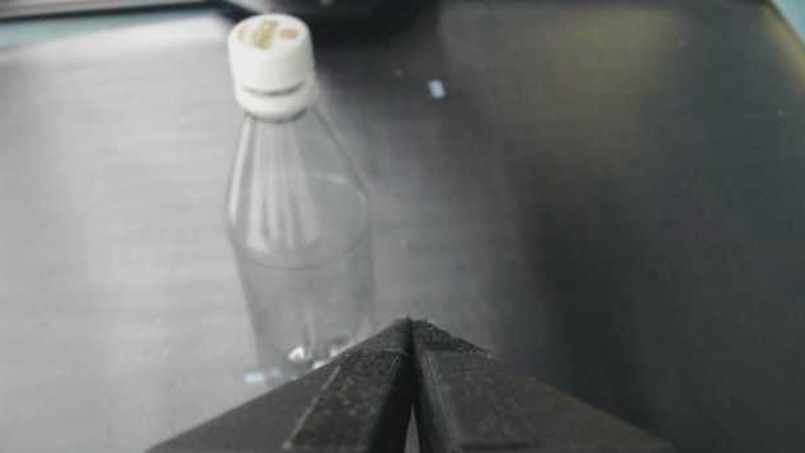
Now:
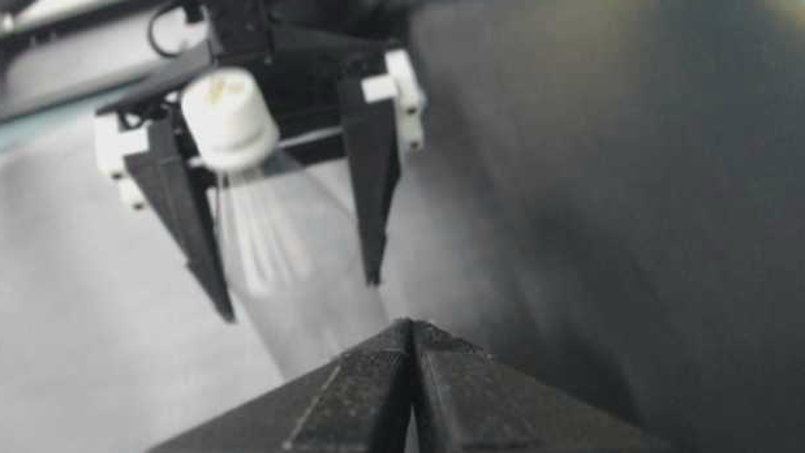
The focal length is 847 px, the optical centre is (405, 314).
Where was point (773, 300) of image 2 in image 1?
[754, 357]
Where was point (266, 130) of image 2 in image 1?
[306, 84]
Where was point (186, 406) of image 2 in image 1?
[149, 349]
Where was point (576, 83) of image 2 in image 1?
[595, 108]
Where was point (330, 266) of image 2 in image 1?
[336, 236]
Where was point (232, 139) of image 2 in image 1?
[270, 85]
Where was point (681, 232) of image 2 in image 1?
[676, 274]
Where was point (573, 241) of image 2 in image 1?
[568, 261]
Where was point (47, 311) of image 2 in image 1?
[17, 224]
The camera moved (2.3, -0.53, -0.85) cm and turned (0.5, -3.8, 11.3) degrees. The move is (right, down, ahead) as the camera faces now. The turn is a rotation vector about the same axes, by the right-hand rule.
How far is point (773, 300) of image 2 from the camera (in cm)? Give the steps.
Match in image 1: (754, 357)
Lens distortion: small
Without the rotation = (754, 357) rotated by (-0.5, 3.8, -11.3) degrees = (824, 289)
Shift in x = 824 - 773 = 51 px
Pixels from centre = 824 - 405 = 419 px
Depth = (focal length · move right - pixels from centre · move ahead) / shift = (847 · 2.3 - 419 · (-0.85)) / 51 = (1948.1 - (-356.15)) / 51 = 2304.25 / 51 = 45.2 cm
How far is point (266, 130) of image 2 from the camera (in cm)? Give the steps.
Match in image 1: (306, 84)
Lens distortion: small
Without the rotation = (306, 84) rotated by (-0.5, 3.8, -11.3) degrees = (320, 112)
Shift in x = 320 - 266 = 54 px
Pixels from centre = 320 - 405 = -85 px
Depth = (focal length · move right - pixels from centre · move ahead) / shift = (847 · 2.3 - (-85) · (-0.85)) / 54 = (1948.1 - 72.25) / 54 = 1875.85 / 54 = 34.7 cm
